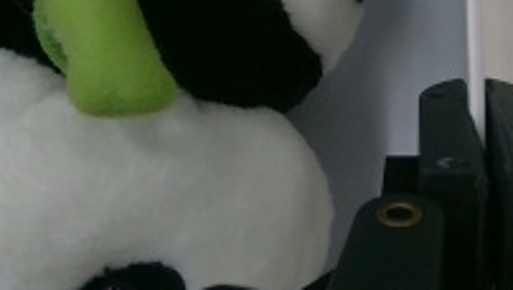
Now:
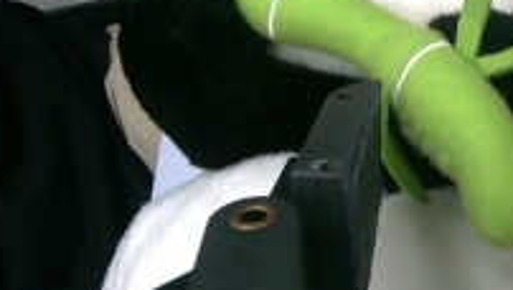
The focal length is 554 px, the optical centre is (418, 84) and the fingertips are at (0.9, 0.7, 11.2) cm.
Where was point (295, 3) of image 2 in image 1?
out of view
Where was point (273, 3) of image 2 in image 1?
out of view
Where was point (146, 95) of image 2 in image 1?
out of view
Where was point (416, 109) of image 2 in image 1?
[47, 4]
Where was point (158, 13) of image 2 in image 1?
out of view
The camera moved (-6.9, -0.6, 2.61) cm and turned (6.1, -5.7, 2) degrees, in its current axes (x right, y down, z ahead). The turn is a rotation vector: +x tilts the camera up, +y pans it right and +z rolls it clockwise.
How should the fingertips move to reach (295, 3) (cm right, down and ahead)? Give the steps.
Same point in image 1: out of view, so can't triangulate
Depth ≈ 12.4 cm
Right of the camera = (x - centre x) * depth / focal length = (295 - 418) * 12.4 / 554 = -2.8 cm
Down from the camera = (y - centre y) * depth / focal length = (3 - 84) * 12.4 / 554 = -1.8 cm
Offset = (right, down, depth) - fingertips = (-2.8, -1.8, 12.4) - (0.9, 0.7, 11.2) = (-3.7, -2.5, 1.2) cm
Between the fingers? no
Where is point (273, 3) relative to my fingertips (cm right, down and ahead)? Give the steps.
Same point in image 1: out of view, so can't triangulate
Depth ≈ 12.6 cm
Right of the camera = (x - centre x) * depth / focal length = (273 - 418) * 12.6 / 554 = -3.3 cm
Down from the camera = (y - centre y) * depth / focal length = (3 - 84) * 12.6 / 554 = -1.8 cm
Offset = (right, down, depth) - fingertips = (-3.3, -1.8, 12.6) - (0.9, 0.7, 11.2) = (-4.2, -2.5, 1.4) cm
Between the fingers? no
